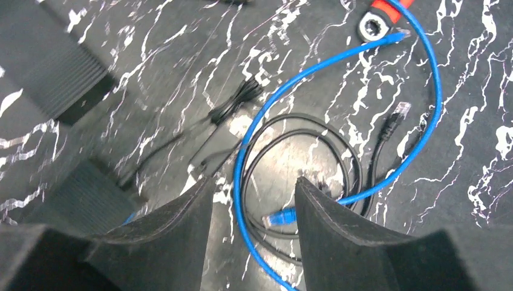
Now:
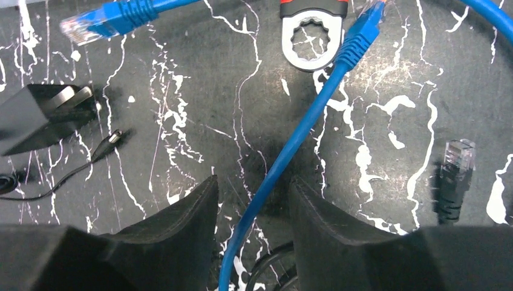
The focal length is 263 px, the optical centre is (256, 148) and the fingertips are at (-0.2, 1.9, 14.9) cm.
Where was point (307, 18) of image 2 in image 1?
[376, 19]
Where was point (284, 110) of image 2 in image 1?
[342, 49]
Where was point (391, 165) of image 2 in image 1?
[371, 103]
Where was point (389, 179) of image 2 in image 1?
[367, 109]
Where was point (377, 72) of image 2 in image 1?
[386, 61]
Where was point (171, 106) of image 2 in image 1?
[290, 8]
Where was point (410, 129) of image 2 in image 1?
[386, 92]
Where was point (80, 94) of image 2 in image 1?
out of view
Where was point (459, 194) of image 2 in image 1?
[395, 124]
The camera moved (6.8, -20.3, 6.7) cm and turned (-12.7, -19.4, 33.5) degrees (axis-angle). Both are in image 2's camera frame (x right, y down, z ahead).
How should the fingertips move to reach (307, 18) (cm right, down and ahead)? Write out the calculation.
Same point in image 1: (376, 19)
Lens distortion: small
Corrected for the turn = (376, 19) rotated by (12.7, 19.4, -33.5) degrees = (378, -201)
Disparity in y = -201 - 18 = -219 px
Pixels from centre = -201 - 148 = -349 px
Depth = (focal length * move down - pixels from centre * move ahead) / disparity = (263 * (-20.3) - (-349) * 6.7) / (-219) = (-5338.9 - (-2338.3)) / (-219) = -3000.6 / (-219) = 13.7 cm
Right of the camera = (x - centre x) * depth / focal length = (307 - 256) * 13.7 / 263 = 2.7 cm
Down from the camera = (y - centre y) * depth / focal length = (18 - 148) * 13.7 / 263 = -6.8 cm
From the fingertips = (right, down, depth) - fingertips = (2.7, -6.8, 13.7) - (-0.2, 1.9, 14.9) = (2.9, -8.7, -1.2) cm
If I closed now, would that point be between the fingertips? no
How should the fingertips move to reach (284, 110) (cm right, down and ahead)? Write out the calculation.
Same point in image 1: (342, 49)
Lens distortion: small
Corrected for the turn = (342, 49) rotated by (12.7, 19.4, -33.5) degrees = (356, -118)
Disparity in y = -118 - 110 = -228 px
Pixels from centre = -118 - 148 = -266 px
Depth = (focal length * move down - pixels from centre * move ahead) / disparity = (263 * (-20.3) - (-266) * 6.7) / (-228) = (-5338.9 - (-1782.2)) / (-228) = -3556.7 / (-228) = 15.6 cm
Right of the camera = (x - centre x) * depth / focal length = (284 - 256) * 15.6 / 263 = 1.7 cm
Down from the camera = (y - centre y) * depth / focal length = (110 - 148) * 15.6 / 263 = -2.3 cm
From the fingertips = (right, down, depth) - fingertips = (1.7, -2.3, 15.6) - (-0.2, 1.9, 14.9) = (1.9, -4.2, 0.7) cm
If I closed now, would that point be between the fingertips? no
